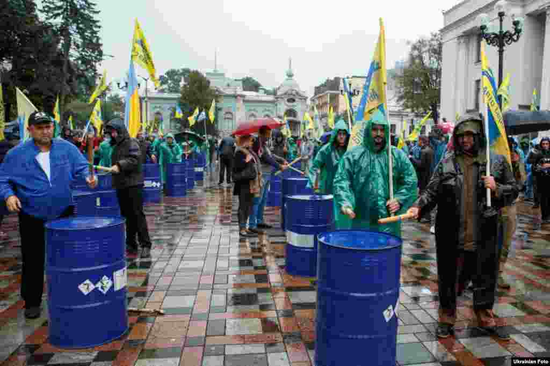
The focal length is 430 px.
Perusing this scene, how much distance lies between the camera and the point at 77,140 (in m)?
10.2

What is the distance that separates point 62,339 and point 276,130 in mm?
10395

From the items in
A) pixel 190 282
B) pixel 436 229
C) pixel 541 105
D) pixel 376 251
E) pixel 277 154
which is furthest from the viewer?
pixel 541 105

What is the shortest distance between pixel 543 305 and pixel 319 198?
2630mm

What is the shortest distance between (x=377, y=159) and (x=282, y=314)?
1.75m

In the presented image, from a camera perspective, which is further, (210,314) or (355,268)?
(210,314)

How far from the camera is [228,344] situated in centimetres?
355

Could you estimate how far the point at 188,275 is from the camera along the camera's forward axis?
5.38 metres

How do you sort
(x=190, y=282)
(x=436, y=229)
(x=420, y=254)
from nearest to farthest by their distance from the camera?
(x=436, y=229) < (x=190, y=282) < (x=420, y=254)

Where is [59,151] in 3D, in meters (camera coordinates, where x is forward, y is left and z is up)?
(4.17, 2.10, 0.31)

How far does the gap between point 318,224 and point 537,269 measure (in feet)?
10.2

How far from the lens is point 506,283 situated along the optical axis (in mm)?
5125

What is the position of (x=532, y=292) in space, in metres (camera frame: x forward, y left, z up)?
(4.81, -2.90, -1.23)

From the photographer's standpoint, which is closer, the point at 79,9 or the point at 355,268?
the point at 355,268

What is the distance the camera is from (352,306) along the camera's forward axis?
9.22 ft

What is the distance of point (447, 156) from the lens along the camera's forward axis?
380 cm

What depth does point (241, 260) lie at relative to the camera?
6031 millimetres

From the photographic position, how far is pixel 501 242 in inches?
157

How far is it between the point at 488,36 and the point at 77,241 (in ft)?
48.8

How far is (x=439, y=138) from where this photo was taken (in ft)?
29.8

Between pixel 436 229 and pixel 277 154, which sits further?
pixel 277 154

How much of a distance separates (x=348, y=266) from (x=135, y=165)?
12.4ft

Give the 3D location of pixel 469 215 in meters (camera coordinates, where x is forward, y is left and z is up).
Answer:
(3.71, -1.69, -0.28)
